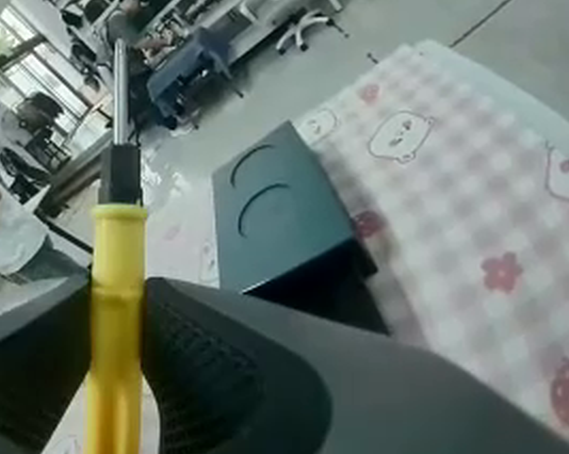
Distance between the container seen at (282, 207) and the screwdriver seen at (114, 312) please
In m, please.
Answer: ~0.30 m
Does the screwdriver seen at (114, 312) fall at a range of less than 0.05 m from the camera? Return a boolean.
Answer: False
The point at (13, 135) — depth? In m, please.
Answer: It's 4.09 m away.
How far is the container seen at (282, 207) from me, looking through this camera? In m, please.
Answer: It's 0.39 m away.
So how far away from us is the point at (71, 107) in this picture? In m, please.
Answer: The point at (71, 107) sits about 5.03 m away.
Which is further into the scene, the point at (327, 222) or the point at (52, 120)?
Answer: My answer is the point at (52, 120).
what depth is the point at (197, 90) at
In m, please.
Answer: Roughly 3.00 m.
